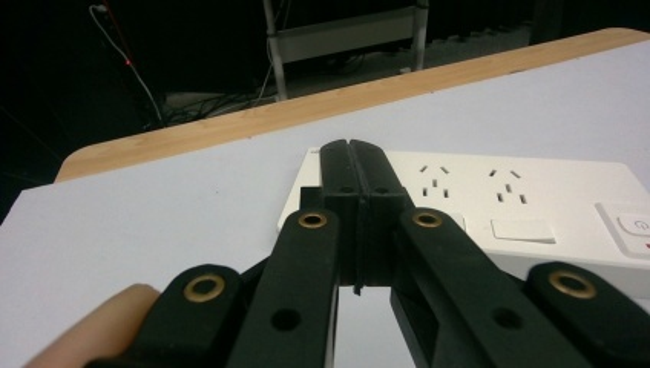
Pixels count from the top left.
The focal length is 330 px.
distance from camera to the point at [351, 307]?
18.0 cm
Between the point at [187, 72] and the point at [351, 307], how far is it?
184.5 cm
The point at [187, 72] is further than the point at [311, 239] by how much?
167.3 cm
